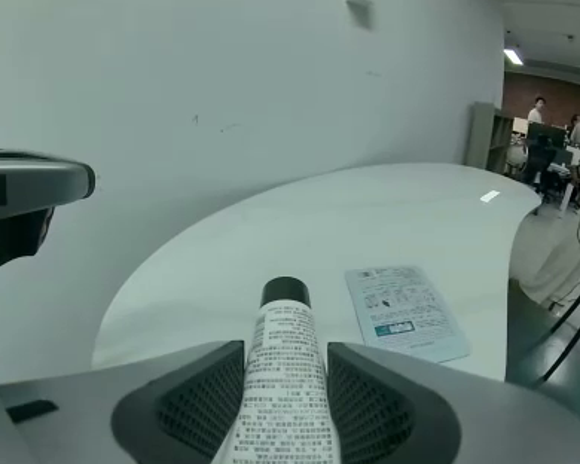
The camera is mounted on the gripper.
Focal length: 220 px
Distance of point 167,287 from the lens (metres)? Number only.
0.31
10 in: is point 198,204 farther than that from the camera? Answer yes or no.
Yes.
